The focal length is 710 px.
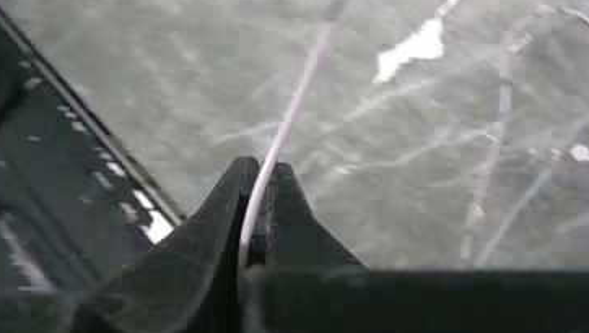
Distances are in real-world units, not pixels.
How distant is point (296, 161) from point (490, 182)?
0.083 m

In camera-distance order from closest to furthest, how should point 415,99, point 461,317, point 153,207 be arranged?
point 461,317 → point 415,99 → point 153,207

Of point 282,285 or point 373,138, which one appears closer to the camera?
point 282,285

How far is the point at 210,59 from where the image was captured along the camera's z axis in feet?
1.111

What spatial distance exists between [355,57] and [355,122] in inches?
1.20

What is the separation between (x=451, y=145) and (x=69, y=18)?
21.0 cm

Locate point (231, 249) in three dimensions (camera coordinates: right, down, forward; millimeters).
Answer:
(-8, 11, 96)

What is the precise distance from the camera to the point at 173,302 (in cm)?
7.7

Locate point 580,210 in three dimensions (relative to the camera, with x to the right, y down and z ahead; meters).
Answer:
(0.111, 0.017, 0.278)

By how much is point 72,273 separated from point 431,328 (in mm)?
323

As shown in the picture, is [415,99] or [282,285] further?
[415,99]

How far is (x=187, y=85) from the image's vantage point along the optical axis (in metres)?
0.339

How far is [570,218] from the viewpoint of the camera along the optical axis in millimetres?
279

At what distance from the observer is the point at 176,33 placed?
0.347 meters

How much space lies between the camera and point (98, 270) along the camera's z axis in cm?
33.2

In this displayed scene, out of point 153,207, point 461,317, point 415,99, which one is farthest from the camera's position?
point 153,207

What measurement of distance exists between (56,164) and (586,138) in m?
0.244

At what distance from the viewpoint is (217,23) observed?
342 millimetres

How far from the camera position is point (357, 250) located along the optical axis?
30.0cm

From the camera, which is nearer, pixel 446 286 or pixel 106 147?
pixel 446 286

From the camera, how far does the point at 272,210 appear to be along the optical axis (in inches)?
4.38

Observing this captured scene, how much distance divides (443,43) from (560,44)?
0.049 m

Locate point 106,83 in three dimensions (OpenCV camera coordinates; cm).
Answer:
(-9.5, -4.2, 35.3)
